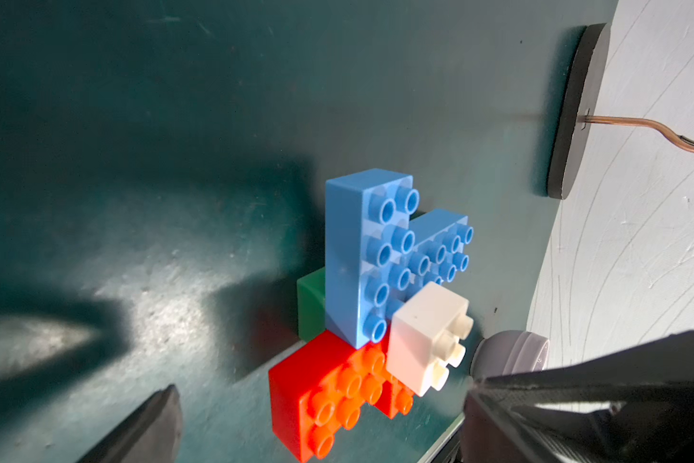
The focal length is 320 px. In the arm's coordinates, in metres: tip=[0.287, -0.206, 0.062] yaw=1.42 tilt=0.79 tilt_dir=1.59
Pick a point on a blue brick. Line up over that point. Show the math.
Blue brick: at (373, 199)
Where the gripper would land: (232, 332)
Offset right in the image ≈ 0.038 m
Offset up in the image ≈ 0.051 m
Image right, in the arm's axes = (cos(yaw), sin(yaw)) = (cos(1.42), sin(1.42)) = (0.150, 0.989)
Image up, in the arm's axes = (-sin(yaw), cos(yaw)) = (-0.989, 0.150)
Move = offset right * image right + offset up * image up = 0.038 * (0.150, 0.989) + 0.051 * (-0.989, 0.150) = (-0.045, 0.045) m
Target = tip + move = (0.287, -0.206) + (-0.045, 0.045) = (0.242, -0.161) m
Distance to move = sqrt((-0.045)^2 + 0.045^2) = 0.064 m
Already lined up (within 0.02 m)? 0.064 >= 0.02, so no
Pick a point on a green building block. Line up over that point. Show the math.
Green building block: at (309, 285)
Where the gripper would land: (232, 332)
Offset right in the image ≈ 0.035 m
Offset up in the image ≈ 0.009 m
Image right, in the arm's axes = (cos(yaw), sin(yaw)) = (cos(1.42), sin(1.42)) = (0.150, 0.989)
Image up, in the arm's axes = (-sin(yaw), cos(yaw)) = (-0.989, 0.150)
Move = offset right * image right + offset up * image up = 0.035 * (0.150, 0.989) + 0.009 * (-0.989, 0.150) = (-0.004, 0.036) m
Target = tip + move = (0.287, -0.206) + (-0.004, 0.036) = (0.283, -0.170) m
Distance to move = sqrt((-0.004)^2 + 0.036^2) = 0.036 m
Already lined up (within 0.02 m)? 0.036 >= 0.02, so no
